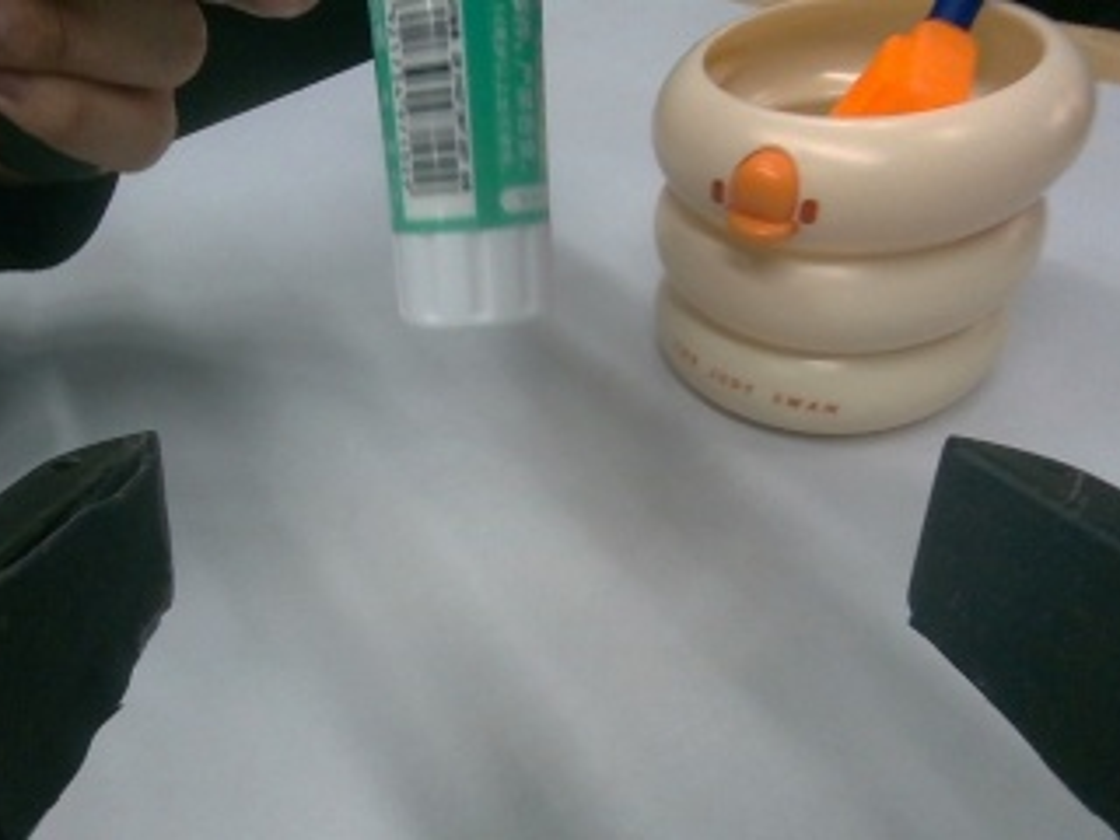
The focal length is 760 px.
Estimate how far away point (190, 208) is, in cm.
42.5
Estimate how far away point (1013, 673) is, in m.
0.075
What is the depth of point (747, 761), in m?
0.173
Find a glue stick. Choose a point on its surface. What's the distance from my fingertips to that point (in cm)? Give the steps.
Where the fingertips would meet: pixel (521, 463), depth ≈ 11.2 cm
Glue stick: pixel (460, 47), depth ≈ 10.6 cm
Forward = object depth − fingertip depth = 10.6 − 11.2 = -0.6 cm
Right of the fingertips ≈ -0.9 cm
Down from the fingertips ≈ -5.8 cm
Straight-line distance = √(forward² + right² + down²) = √((-0.6)² + (-0.9)² + (-5.8)²) = 5.9 cm
